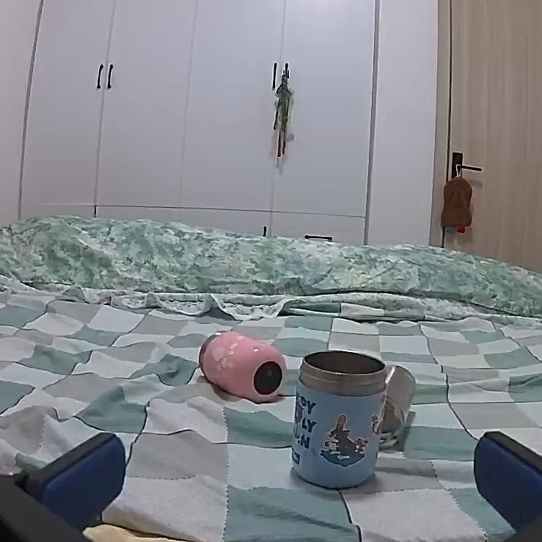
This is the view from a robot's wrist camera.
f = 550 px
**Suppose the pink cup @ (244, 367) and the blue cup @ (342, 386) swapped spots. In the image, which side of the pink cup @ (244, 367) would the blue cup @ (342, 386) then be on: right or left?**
left

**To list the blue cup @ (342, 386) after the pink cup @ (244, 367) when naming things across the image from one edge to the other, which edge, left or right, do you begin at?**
left

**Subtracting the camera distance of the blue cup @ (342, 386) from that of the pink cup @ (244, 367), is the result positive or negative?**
positive

